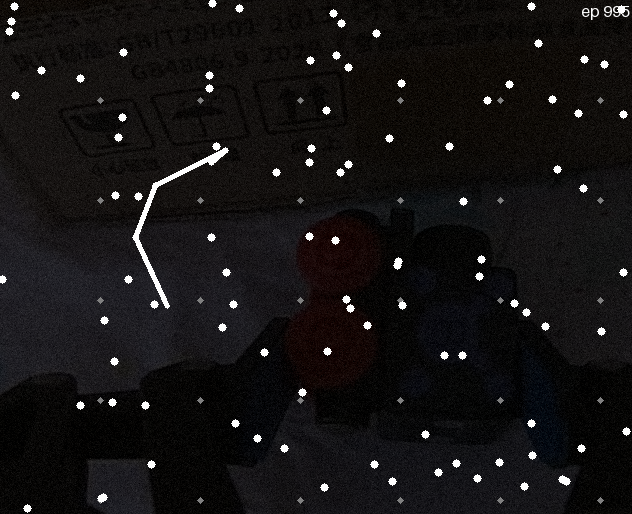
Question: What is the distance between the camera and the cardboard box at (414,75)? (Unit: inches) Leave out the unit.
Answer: 5.7

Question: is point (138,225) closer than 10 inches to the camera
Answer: Yep.

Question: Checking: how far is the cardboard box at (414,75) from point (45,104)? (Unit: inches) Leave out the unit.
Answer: 3.4

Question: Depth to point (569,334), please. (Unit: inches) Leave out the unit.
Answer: 6.5

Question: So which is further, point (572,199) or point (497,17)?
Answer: point (572,199)

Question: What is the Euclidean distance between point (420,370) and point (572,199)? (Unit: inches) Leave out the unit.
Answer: 3.2

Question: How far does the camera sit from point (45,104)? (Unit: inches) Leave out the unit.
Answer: 5.7

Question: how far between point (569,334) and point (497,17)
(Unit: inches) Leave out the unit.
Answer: 3.3

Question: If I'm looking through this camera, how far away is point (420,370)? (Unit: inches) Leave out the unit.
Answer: 5.3

